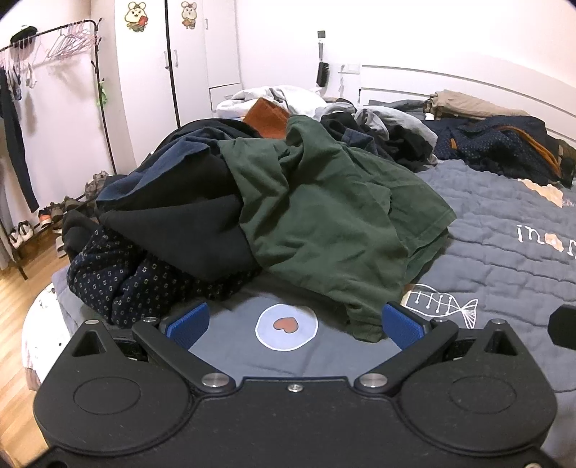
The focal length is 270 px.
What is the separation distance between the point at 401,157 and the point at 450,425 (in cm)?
69.4

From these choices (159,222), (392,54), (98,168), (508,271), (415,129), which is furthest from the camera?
(98,168)

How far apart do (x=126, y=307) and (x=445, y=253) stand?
0.433m

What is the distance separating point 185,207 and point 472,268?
38.7 centimetres

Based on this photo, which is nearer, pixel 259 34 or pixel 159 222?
pixel 159 222

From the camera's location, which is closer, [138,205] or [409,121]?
[138,205]

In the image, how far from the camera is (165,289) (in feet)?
0.910

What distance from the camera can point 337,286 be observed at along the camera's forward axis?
0.260m

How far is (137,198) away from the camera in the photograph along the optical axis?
25.9 centimetres

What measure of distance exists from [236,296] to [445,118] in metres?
1.359

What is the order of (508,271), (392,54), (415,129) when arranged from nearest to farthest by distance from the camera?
(508,271) → (415,129) → (392,54)

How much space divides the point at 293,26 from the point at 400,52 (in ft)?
2.839

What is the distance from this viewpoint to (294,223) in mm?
312

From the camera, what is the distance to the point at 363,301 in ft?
0.829

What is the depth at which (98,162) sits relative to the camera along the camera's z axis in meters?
1.588

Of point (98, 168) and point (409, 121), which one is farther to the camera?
point (98, 168)

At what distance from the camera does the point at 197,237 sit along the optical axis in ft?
0.876

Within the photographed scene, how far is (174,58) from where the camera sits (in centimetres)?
144.4

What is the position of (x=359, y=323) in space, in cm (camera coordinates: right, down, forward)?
(6.3, 8.7, 25.4)

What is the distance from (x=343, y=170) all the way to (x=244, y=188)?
125 mm

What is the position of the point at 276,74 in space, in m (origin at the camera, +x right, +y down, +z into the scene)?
(-0.165, -1.339, 1.912)

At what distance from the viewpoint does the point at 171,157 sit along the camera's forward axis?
0.262 m

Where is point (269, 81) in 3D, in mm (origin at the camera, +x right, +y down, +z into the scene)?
(-229, -1313, 1973)
